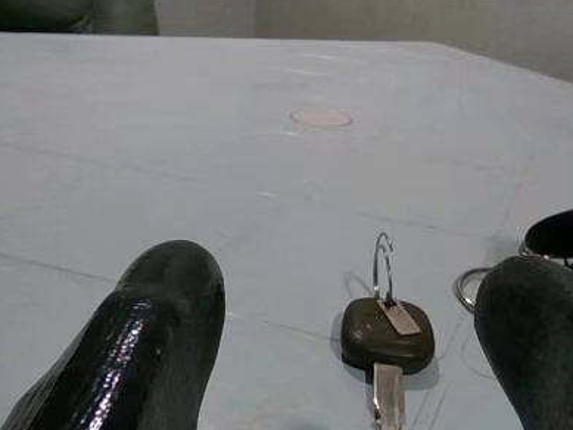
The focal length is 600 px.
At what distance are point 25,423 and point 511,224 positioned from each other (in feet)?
1.001

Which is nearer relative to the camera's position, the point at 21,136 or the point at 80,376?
the point at 80,376

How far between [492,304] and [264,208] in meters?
0.237

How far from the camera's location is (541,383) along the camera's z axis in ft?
0.265

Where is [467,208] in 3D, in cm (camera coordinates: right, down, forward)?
(10.6, -0.4, 34.6)

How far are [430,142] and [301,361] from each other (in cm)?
29.2

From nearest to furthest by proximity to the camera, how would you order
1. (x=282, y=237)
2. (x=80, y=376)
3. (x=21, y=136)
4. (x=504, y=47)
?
1. (x=80, y=376)
2. (x=282, y=237)
3. (x=21, y=136)
4. (x=504, y=47)

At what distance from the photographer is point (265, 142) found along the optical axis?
43.5 centimetres

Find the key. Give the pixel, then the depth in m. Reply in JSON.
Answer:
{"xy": [386, 336], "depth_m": 0.213}

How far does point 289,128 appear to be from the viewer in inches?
18.33

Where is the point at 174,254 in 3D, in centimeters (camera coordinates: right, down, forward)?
(-1.8, 0.6, 9.9)

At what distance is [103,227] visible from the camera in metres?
0.297

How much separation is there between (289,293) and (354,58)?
596 millimetres

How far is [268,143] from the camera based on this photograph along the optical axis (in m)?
0.432

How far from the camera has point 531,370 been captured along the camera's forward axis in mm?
84

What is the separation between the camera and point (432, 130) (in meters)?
0.492

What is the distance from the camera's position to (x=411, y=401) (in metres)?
0.197
